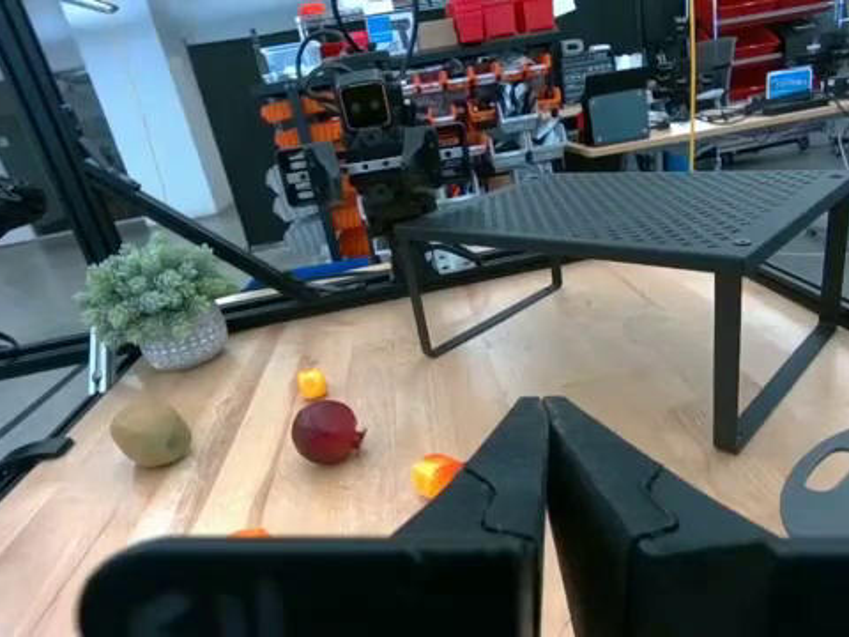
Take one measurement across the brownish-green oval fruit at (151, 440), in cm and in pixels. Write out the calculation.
Physical span ~ 5.0 cm
Edge pixels: (151, 404), (151, 466)
Span in the image = 466 - 404 = 62 px
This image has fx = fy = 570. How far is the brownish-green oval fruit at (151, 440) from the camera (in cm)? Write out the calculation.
Distance = focal length * physical span / span in the image = 570 * 5.0 / 62 = 46.0 cm
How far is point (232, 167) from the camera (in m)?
3.671
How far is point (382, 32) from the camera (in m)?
2.319
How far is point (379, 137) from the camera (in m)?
0.553
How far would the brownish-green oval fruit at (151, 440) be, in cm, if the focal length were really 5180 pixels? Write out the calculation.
Distance = focal length * physical span / span in the image = 5180 * 5.0 / 62 = 417.7 cm
